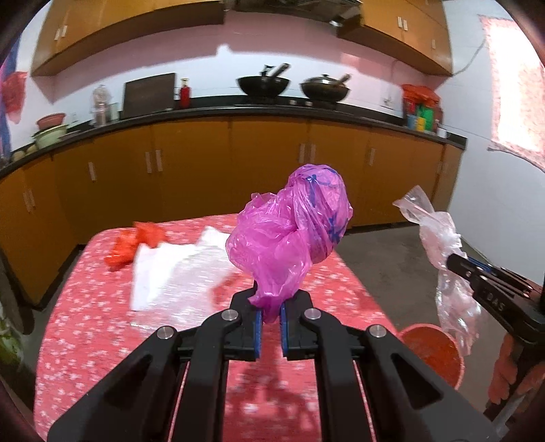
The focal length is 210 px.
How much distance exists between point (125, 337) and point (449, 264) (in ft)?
1.318

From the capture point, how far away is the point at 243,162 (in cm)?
98.1

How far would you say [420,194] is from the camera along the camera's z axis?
0.633 ft

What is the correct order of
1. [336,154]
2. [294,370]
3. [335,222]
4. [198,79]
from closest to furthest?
[335,222] → [294,370] → [336,154] → [198,79]

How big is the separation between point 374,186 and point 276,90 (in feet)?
2.704

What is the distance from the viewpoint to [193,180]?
0.967 m

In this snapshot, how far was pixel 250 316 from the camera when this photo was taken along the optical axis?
0.258ft

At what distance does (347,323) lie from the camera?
0.251m

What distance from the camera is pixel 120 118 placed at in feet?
3.515

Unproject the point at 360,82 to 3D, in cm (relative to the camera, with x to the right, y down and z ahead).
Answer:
(73.1, -115.0, 135.0)

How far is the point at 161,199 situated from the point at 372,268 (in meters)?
1.201

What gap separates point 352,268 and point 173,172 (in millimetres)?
1061

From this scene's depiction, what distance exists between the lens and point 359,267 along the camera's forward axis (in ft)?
3.549

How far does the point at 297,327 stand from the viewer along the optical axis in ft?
0.238

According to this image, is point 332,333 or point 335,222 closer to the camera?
point 332,333

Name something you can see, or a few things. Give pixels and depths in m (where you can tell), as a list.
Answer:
- crumpled magenta plastic bag [292,235]: 0.095 m
- red flowered table [85,326]
- clear bag [439,238]
- red plastic bag [136,241]: 0.326 m

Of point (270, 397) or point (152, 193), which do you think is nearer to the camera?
point (270, 397)

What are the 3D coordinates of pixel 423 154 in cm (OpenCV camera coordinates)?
(106.8, -46.9, 114.3)
